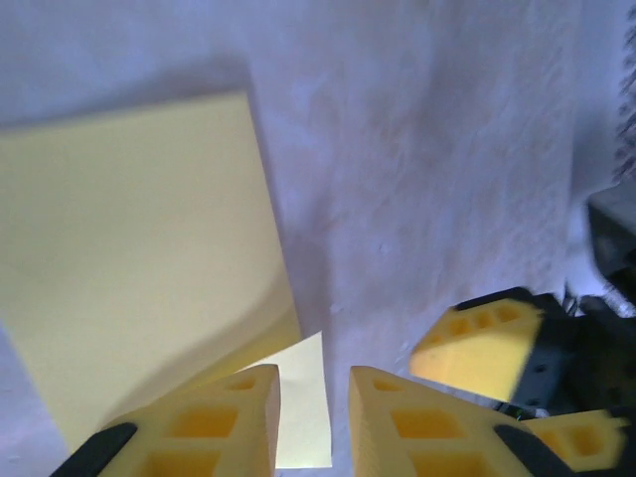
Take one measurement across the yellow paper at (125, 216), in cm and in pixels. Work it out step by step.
Real span ≈ 9.7 cm
Edges: (103, 116), (166, 391)
Span in the image = √((166 − 103)² + (391 − 116)²) = 282 px
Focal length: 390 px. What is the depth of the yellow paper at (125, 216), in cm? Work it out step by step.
Depth = focal length × real span / span in the image = 390 × 9.7 / 282 = 13.4 cm
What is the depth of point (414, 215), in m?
0.253
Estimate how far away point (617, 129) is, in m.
0.536
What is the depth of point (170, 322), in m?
0.142
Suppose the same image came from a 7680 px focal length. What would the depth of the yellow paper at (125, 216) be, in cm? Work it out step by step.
Depth = focal length × real span / span in the image = 7680 × 9.7 / 282 = 264.2 cm
